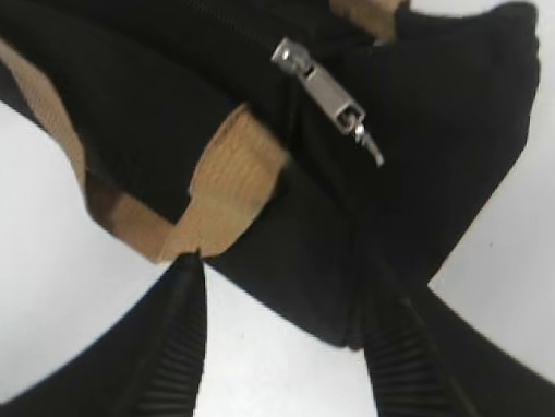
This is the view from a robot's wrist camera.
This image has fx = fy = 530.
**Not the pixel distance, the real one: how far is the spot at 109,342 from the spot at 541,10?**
328 mm.

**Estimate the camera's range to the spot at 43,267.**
374 mm.

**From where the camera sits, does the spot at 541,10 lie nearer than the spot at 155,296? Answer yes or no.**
No.

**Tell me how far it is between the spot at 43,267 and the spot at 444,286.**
264 mm.

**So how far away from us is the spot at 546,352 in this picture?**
294 mm.

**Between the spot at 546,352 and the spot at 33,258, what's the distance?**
328 mm.

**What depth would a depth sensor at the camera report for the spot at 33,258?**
377 mm.

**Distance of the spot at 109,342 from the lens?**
83 mm.

